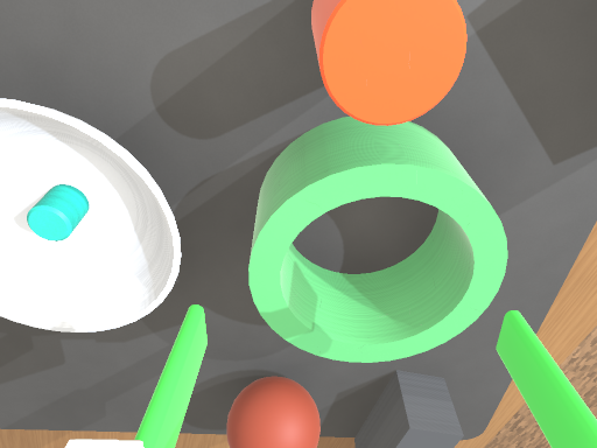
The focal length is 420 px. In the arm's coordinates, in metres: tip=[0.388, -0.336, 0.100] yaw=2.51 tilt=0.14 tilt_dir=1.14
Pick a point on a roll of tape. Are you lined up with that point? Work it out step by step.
Roll of tape: pixel (393, 294)
Spot straight below the gripper: (332, 198)
Offset right in the image: about 0.030 m
Offset up in the image: about -0.043 m
Image right, in the arm's axes = (cos(yaw), sin(yaw)) = (cos(2.51), sin(2.51)) = (-0.807, 0.590)
Image up, in the arm's axes = (-sin(yaw), cos(yaw)) = (-0.590, -0.807)
Move = offset right * image right + offset up * image up = 0.030 * (-0.807, 0.590) + (-0.043) * (-0.590, -0.807) = (0.001, 0.052) m
New position = tip + move = (0.388, -0.336) + (0.001, 0.052) = (0.389, -0.284) m
Distance to move = sqrt(0.001^2 + 0.052^2) = 0.052 m
Lined up (within 0.02 m)? 0.052 >= 0.02, so no
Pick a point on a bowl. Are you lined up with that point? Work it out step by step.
Bowl: pixel (109, 239)
Spot straight below the gripper: (332, 198)
Offset right in the image: about -0.110 m
Offset up in the image: about -0.020 m
Image right, in the arm's axes = (cos(yaw), sin(yaw)) = (cos(2.51), sin(2.51)) = (-0.807, 0.590)
Image up, in the arm's axes = (-sin(yaw), cos(yaw)) = (-0.590, -0.807)
Move = offset right * image right + offset up * image up = -0.110 * (-0.807, 0.590) + (-0.020) * (-0.590, -0.807) = (0.101, -0.049) m
New position = tip + move = (0.388, -0.336) + (0.101, -0.049) = (0.489, -0.385) m
Distance to move = sqrt(0.101^2 + (-0.049)^2) = 0.112 m
Lined up (within 0.02 m)? 0.112 >= 0.02, so no
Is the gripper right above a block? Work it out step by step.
Block: pixel (412, 415)
Spot straight below the gripper: (332, 198)
Offset right in the image: about 0.049 m
Offset up in the image: about -0.129 m
Image right, in the arm's axes = (cos(yaw), sin(yaw)) = (cos(2.51), sin(2.51)) = (-0.807, 0.590)
Image up, in the arm's axes = (-sin(yaw), cos(yaw)) = (-0.590, -0.807)
Move = offset right * image right + offset up * image up = 0.049 * (-0.807, 0.590) + (-0.129) * (-0.590, -0.807) = (0.037, 0.133) m
New position = tip + move = (0.388, -0.336) + (0.037, 0.133) = (0.425, -0.203) m
Distance to move = sqrt(0.037^2 + 0.133^2) = 0.138 m
Lined up (within 0.02 m)? 0.138 >= 0.02, so no
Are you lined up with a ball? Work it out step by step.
Ball: pixel (273, 415)
Spot straight below the gripper: (332, 198)
Offset right in the image: about -0.030 m
Offset up in the image: about -0.116 m
Image right, in the arm's axes = (cos(yaw), sin(yaw)) = (cos(2.51), sin(2.51)) = (-0.807, 0.590)
Image up, in the arm's axes = (-sin(yaw), cos(yaw)) = (-0.590, -0.807)
Move = offset right * image right + offset up * image up = -0.030 * (-0.807, 0.590) + (-0.116) * (-0.590, -0.807) = (0.093, 0.076) m
New position = tip + move = (0.388, -0.336) + (0.093, 0.076) = (0.481, -0.260) m
Distance to move = sqrt(0.093^2 + 0.076^2) = 0.120 m
Lined up (within 0.02 m)? 0.120 >= 0.02, so no
